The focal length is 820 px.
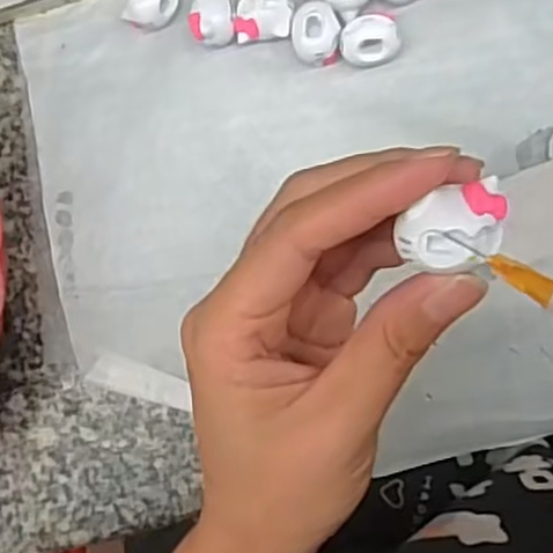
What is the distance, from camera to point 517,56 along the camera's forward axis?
0.356 metres

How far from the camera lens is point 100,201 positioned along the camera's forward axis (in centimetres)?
37.3

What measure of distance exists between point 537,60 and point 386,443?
178 millimetres

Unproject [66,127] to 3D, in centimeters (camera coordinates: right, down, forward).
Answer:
(-9.9, -7.0, 37.8)

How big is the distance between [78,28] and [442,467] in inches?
10.62

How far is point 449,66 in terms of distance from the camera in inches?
14.20

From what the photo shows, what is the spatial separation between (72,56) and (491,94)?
0.193m

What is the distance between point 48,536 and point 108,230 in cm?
14.6

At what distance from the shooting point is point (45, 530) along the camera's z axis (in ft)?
1.255

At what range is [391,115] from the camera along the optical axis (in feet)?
1.180

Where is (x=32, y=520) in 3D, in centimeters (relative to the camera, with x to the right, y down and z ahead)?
(-11.5, 11.4, 38.3)

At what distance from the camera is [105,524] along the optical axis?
0.378 m

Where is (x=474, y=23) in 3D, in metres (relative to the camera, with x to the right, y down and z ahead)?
(0.086, -0.111, 0.359)

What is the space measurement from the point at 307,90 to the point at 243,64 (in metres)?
0.032

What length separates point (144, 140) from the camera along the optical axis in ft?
1.223

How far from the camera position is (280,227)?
0.629 ft

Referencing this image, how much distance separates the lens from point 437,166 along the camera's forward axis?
0.180 m

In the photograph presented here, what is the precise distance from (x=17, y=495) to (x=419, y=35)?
11.06 inches
